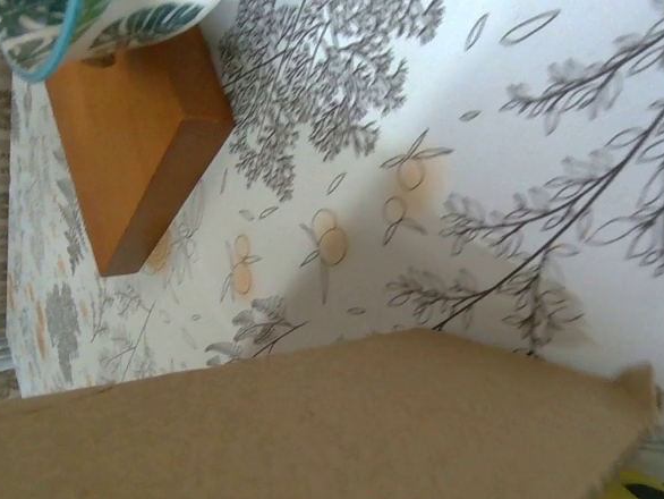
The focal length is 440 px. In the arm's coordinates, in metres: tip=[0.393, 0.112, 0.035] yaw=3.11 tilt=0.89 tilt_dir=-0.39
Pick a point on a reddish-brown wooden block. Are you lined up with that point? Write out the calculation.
Reddish-brown wooden block: at (125, 149)
Going straight down, the gripper lands at: (401, 410)
Error right in the picture ≈ -0.113 m
Error up in the picture ≈ 0.070 m
Picture right, in the arm's axes = (cos(yaw), sin(yaw)) = (cos(3.11), sin(3.11)) = (-1.000, 0.032)
Picture up, in the arm's axes = (-sin(yaw), cos(yaw)) = (-0.032, -1.000)
Move = error right × picture right + error up × picture up = -0.113 × (-1.000, 0.032) + 0.070 × (-0.032, -1.000) = (0.111, -0.074) m
Goal = tip + move = (0.393, 0.112) + (0.111, -0.074) = (0.504, 0.038) m
Length of the move = √(0.111² + (-0.074)²) = 0.133 m
Lined up (within 0.02 m)? 0.133 ≥ 0.02, so no
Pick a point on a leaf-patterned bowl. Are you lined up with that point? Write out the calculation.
Leaf-patterned bowl: at (81, 23)
Going straight down, the gripper lands at: (401, 410)
Error right in the picture ≈ -0.029 m
Error up in the picture ≈ 0.082 m
Picture right, in the arm's axes = (cos(yaw), sin(yaw)) = (cos(3.11), sin(3.11)) = (-1.000, 0.032)
Picture up, in the arm's axes = (-sin(yaw), cos(yaw)) = (-0.032, -1.000)
Move = error right × picture right + error up × picture up = -0.029 × (-1.000, 0.032) + 0.082 × (-0.032, -1.000) = (0.026, -0.083) m
Goal = tip + move = (0.393, 0.112) + (0.026, -0.083) = (0.419, 0.029) m
Length of the move = √(0.026² + (-0.083)²) = 0.087 m
Lined up (within 0.02 m)? 0.087 ≥ 0.02, so no
